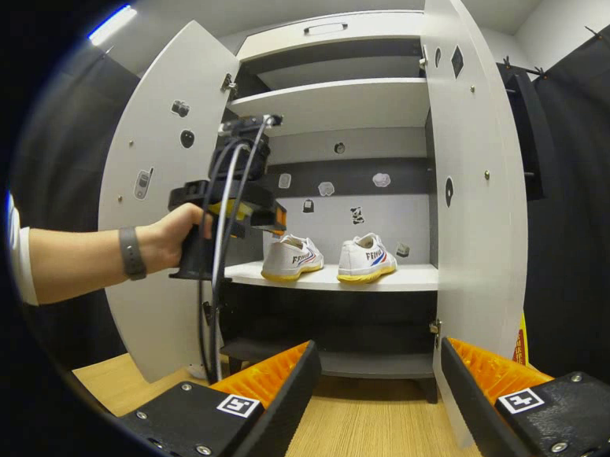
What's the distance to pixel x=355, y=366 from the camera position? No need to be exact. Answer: About 419 millimetres.
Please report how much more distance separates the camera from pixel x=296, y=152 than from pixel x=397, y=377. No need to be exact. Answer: 369 millimetres farther.
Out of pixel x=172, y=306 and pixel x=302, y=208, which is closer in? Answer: It's pixel x=172, y=306.
